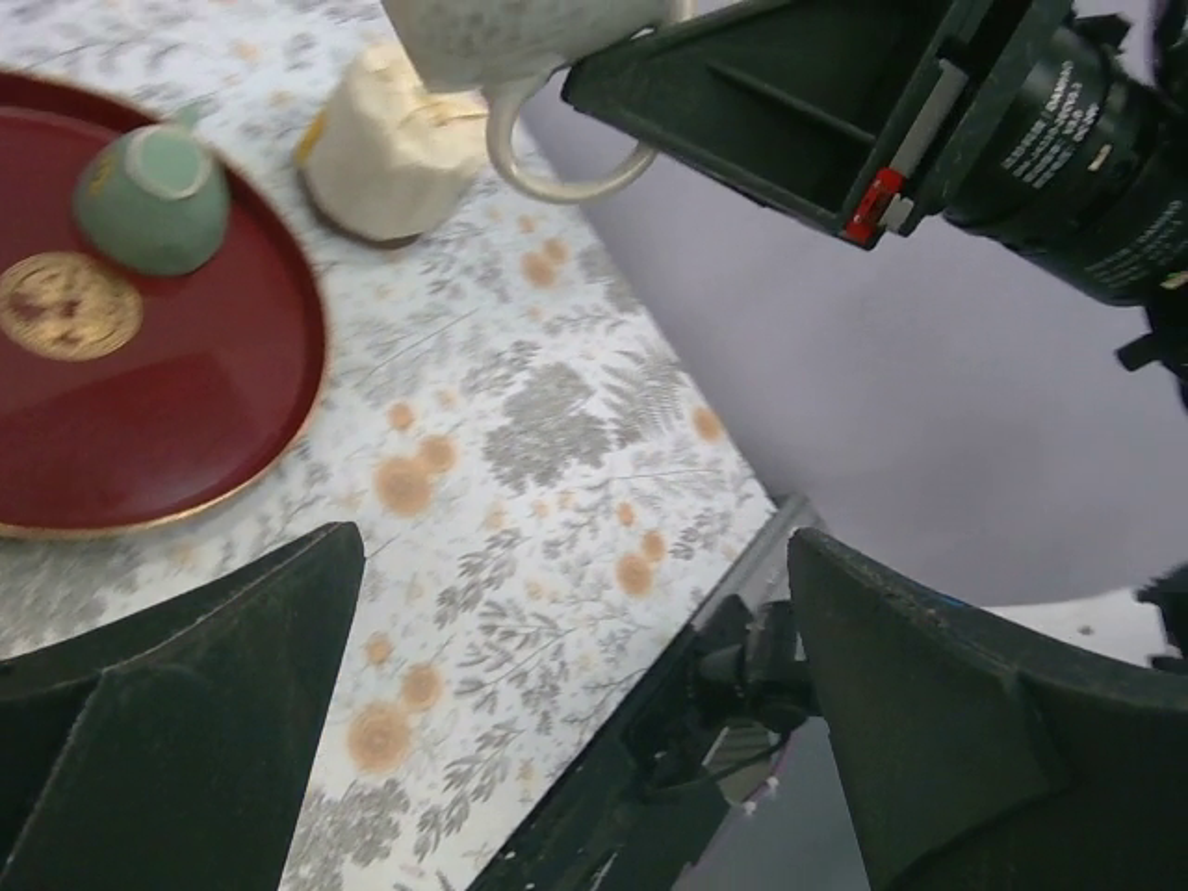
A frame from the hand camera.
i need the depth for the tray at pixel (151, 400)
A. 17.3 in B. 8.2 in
A.
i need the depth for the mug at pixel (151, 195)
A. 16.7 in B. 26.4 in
A.
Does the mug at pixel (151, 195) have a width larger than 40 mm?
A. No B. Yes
B.
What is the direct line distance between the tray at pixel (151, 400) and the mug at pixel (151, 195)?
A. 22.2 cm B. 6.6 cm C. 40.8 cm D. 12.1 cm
D.
